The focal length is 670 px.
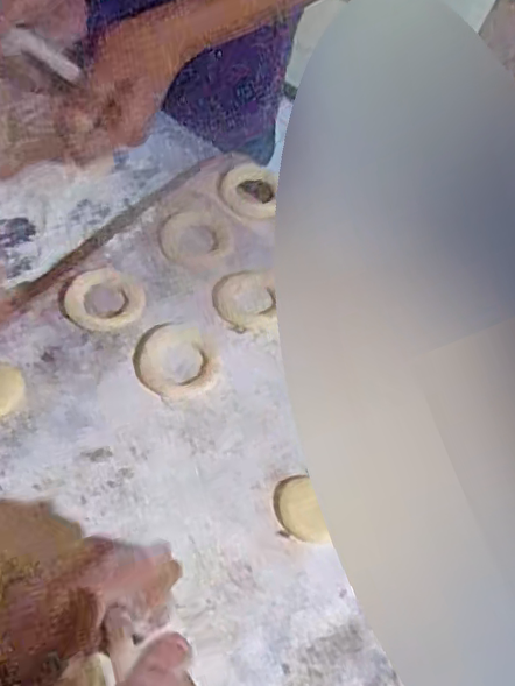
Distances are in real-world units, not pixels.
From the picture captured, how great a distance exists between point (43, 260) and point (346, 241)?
0.903 feet

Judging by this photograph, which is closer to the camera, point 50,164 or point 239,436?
point 239,436

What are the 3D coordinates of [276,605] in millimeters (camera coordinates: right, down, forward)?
(13, 179, 455)

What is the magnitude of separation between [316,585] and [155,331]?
23.0 centimetres

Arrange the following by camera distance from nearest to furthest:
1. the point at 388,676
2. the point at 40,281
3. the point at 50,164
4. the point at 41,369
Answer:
1. the point at 388,676
2. the point at 41,369
3. the point at 40,281
4. the point at 50,164

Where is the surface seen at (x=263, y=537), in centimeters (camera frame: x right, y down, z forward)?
(0.4, 14.0, 47.9)

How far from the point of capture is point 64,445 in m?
0.48

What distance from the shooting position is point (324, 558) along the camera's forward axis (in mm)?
479

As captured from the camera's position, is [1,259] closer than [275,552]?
No

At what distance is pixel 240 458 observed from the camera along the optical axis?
0.50 m

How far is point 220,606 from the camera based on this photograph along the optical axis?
447mm

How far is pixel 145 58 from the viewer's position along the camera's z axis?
0.60 meters

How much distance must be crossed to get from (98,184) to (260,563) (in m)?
0.40

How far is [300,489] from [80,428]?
17.1 cm

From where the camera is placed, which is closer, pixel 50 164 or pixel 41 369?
pixel 41 369

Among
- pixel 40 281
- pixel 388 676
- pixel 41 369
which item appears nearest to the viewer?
pixel 388 676

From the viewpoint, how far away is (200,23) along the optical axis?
576mm

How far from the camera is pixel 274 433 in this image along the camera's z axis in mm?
518

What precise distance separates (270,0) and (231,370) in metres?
0.33

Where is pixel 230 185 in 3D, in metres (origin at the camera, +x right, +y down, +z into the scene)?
(-0.027, -0.150, 0.639)

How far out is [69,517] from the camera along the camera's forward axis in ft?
1.50

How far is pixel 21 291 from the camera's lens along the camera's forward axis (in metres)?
0.57

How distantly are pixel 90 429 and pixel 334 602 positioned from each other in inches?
8.46
